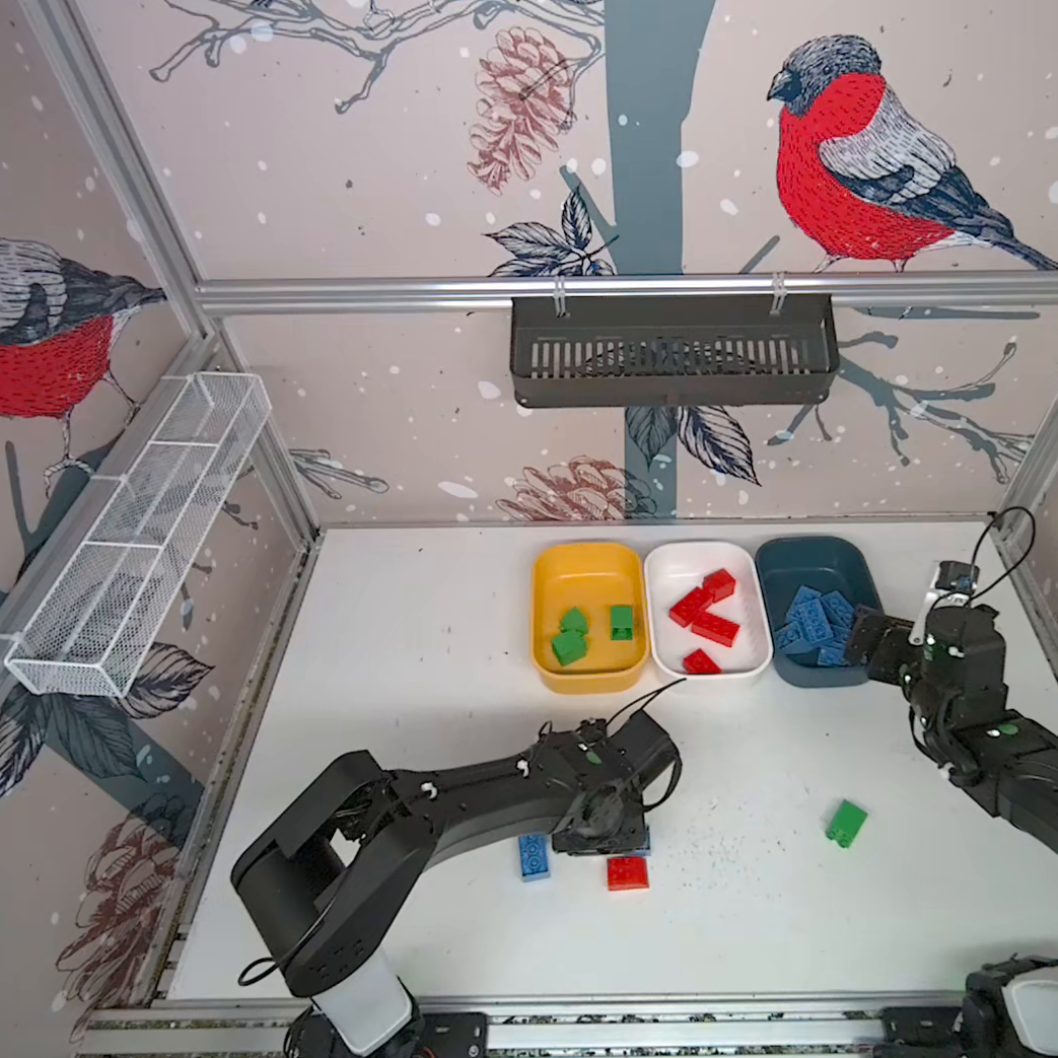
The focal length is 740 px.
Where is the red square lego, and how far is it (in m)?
(719, 584), 1.115 m
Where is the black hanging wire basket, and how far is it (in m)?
(771, 359), 1.078 m
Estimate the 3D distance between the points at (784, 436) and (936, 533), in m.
0.309
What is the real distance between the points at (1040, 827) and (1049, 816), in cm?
1.6
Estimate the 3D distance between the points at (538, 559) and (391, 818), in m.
0.639
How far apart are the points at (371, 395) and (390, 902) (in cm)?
82.4
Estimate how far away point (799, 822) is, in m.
0.907
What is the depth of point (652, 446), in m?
1.174
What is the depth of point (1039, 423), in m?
1.126
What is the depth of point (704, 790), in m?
0.934
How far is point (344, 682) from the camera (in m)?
1.047
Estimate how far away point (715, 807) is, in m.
0.917
